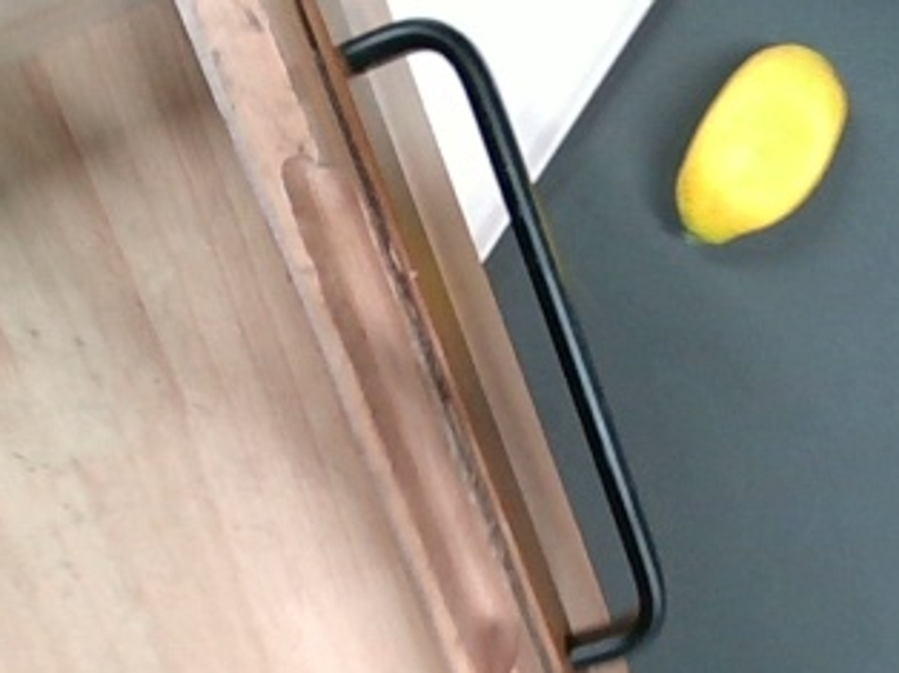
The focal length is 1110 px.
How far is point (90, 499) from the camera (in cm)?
35.4
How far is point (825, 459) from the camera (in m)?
0.523
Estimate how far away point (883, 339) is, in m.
0.498
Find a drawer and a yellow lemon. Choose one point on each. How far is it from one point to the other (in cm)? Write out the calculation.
Drawer: pixel (58, 473), depth ≈ 35.2 cm
Yellow lemon: pixel (763, 141), depth ≈ 44.3 cm
Gap in the image plane ≈ 28.8 cm
Depth gap = 44.3 − 35.2 = 9.1 cm
Distance = √(gap in the image plane² + depth gap²) = √(28.8² + 9.1²) = 30.2 cm
